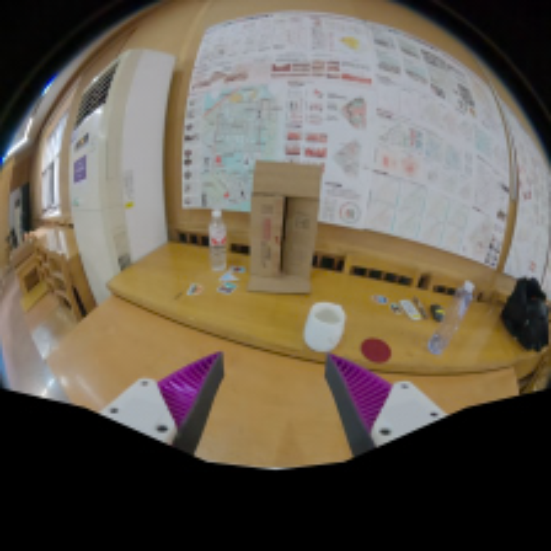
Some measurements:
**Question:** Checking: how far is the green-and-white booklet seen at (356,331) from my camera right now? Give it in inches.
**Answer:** This image doesn't seem to have a green-and-white booklet in it.

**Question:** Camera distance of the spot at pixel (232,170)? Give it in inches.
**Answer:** 32.9 in

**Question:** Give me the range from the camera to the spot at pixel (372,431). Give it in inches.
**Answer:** 2.5 in

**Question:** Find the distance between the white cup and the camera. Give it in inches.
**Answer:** 17.5 in

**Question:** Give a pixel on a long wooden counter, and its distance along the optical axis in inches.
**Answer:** (271,321), 23.1 in

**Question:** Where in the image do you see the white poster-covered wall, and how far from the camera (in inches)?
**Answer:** (370,111), 22.4 in

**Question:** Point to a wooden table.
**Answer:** (259,370)

